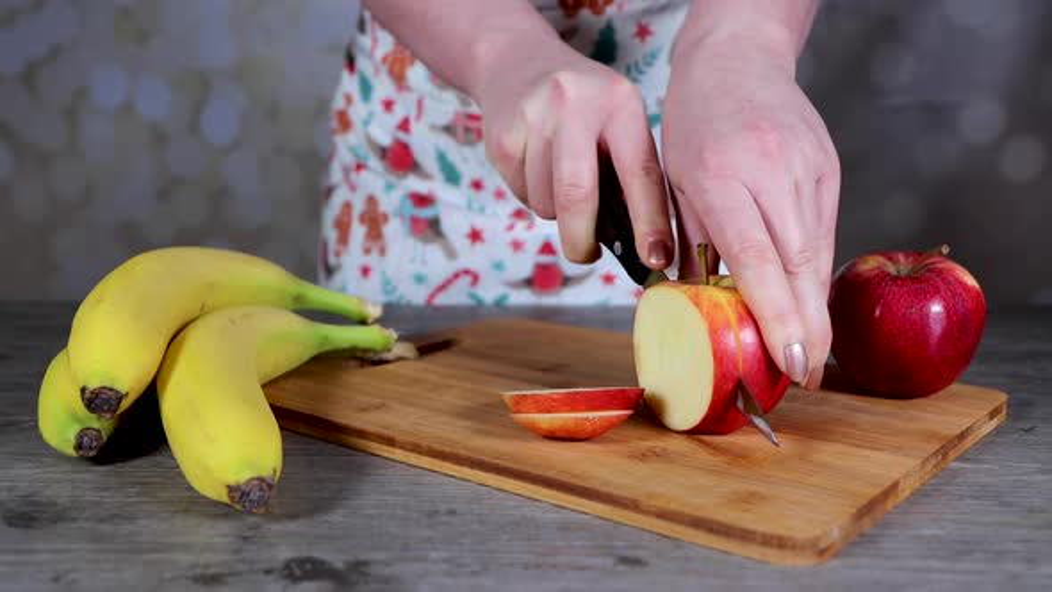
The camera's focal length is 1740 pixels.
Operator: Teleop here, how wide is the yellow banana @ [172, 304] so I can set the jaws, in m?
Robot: 0.041 m
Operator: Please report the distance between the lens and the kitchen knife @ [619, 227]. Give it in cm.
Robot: 97.0 cm
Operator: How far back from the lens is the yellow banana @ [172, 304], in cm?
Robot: 88.8 cm
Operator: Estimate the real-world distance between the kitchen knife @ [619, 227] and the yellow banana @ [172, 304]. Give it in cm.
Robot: 25.0 cm
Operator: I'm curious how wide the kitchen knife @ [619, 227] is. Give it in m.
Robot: 0.020 m
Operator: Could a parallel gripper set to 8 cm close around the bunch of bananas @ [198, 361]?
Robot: nope
